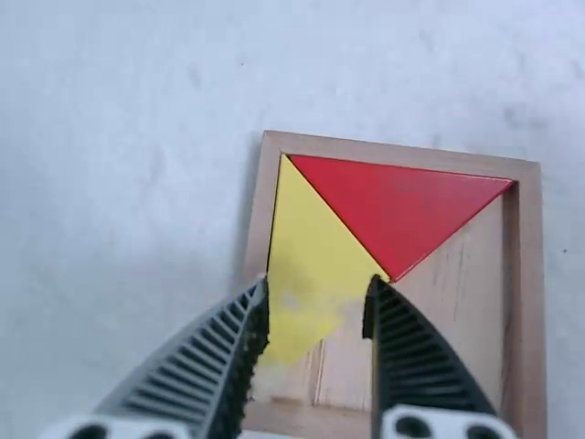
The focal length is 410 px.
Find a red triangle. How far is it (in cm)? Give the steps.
Position in the image: (393, 206)
Endpoints: (389, 274), (401, 167)
Size in the image = √((401 − 389)² + (274 − 167)²) = 108 px
Actual size ≈ 4.7 cm
Distance from the camera = focal length × actual size / size in the image = 410 × 4.7 / 108 = 17.8 cm
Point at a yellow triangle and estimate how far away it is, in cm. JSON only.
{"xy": [311, 241], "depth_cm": 17.1}
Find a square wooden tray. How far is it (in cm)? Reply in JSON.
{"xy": [526, 275], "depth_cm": 17.2}
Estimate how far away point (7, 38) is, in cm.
19.8
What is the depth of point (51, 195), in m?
0.180
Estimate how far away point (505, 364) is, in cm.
16.6
